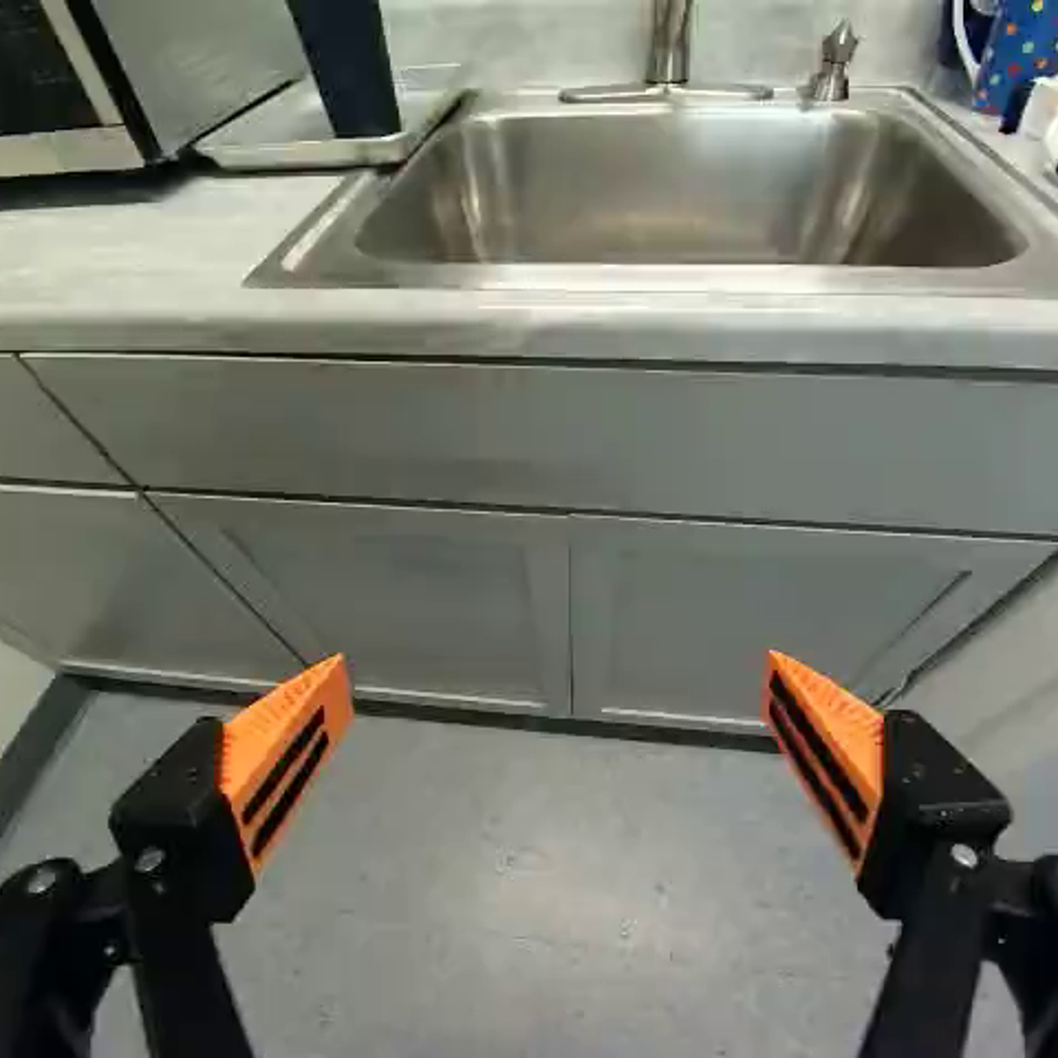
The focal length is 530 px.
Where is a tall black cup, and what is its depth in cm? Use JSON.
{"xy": [342, 31], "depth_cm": 45.2}
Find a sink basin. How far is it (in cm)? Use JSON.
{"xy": [862, 197], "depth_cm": 59.9}
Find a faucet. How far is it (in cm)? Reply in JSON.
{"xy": [671, 42], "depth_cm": 58.8}
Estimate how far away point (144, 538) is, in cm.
62.7
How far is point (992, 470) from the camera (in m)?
0.417
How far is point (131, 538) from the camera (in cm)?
63.0
